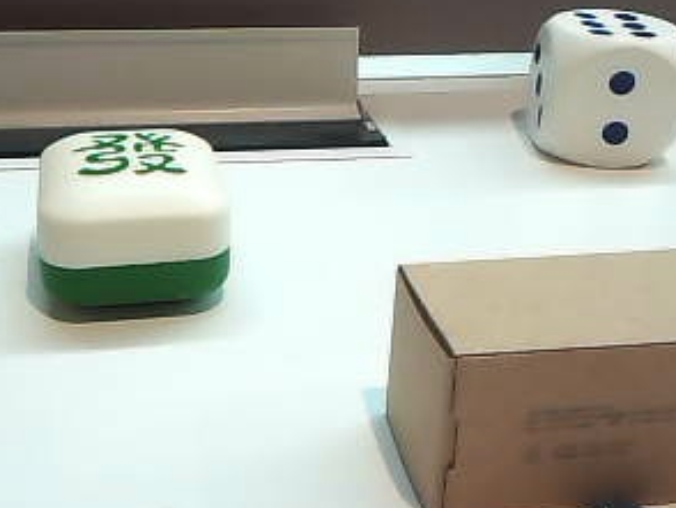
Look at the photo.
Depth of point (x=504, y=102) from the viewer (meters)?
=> Approx. 0.756 m.
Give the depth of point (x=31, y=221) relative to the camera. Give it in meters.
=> Approx. 0.547 m.
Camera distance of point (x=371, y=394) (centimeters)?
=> Approx. 42.9 cm.
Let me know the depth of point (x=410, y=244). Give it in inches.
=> Approx. 21.6 in.
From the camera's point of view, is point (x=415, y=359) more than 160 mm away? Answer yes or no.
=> Yes.
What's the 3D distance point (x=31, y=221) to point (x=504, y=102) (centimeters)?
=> Approx. 36.4 cm.
